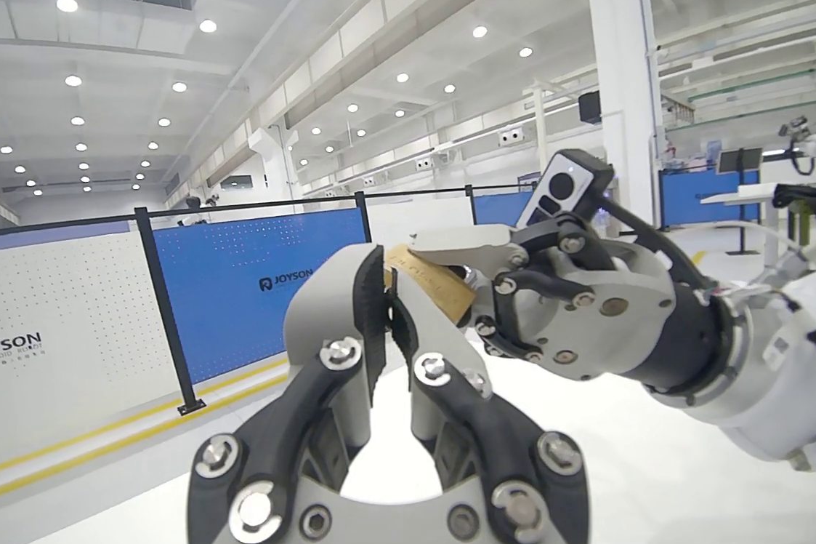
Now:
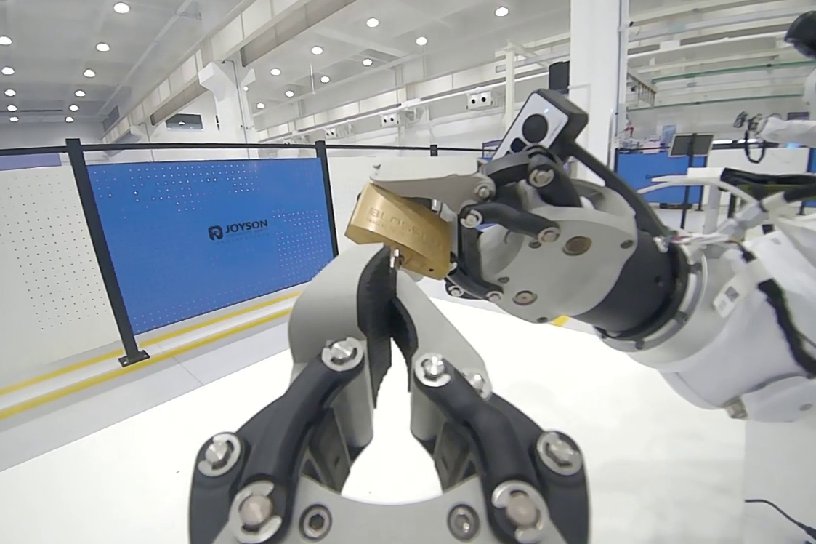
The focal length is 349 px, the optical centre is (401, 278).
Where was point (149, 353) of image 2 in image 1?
[205, 402]
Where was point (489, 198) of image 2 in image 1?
[522, 266]
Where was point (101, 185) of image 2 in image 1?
[165, 247]
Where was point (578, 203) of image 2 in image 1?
[610, 265]
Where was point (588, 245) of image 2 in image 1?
[625, 306]
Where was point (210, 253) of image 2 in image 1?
[261, 303]
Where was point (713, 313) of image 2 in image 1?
[763, 366]
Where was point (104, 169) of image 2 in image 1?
[168, 232]
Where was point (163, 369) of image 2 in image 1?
[218, 417]
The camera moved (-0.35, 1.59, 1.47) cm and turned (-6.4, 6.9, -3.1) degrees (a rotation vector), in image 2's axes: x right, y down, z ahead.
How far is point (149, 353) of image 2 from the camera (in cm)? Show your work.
In image 1: (205, 402)
Lens distortion: small
With the camera's turn undone = (205, 402) rotated by (6.4, -6.9, 3.1) degrees = (147, 355)
Parallax in x = 147 - 149 = -2 px, too small to triangulate
Estimated depth ≈ 188.6 cm
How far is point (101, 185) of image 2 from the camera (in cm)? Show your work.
In image 1: (165, 247)
Lens distortion: too large to triangulate
Estimated depth ≈ 168.5 cm
